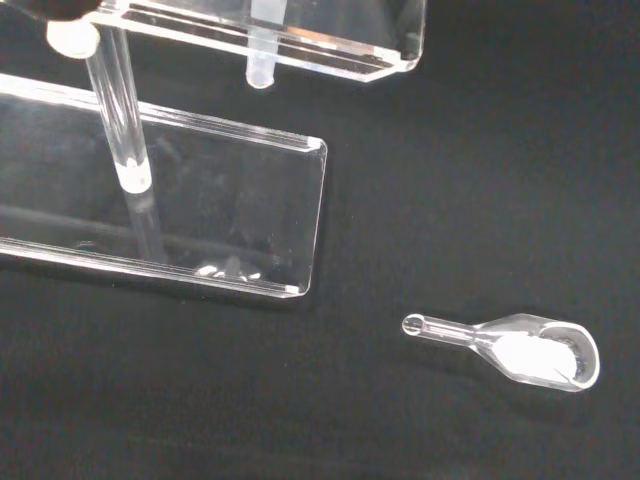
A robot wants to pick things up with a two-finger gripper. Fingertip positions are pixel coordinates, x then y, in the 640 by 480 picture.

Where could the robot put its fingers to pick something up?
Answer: [[525, 392], [534, 302]]

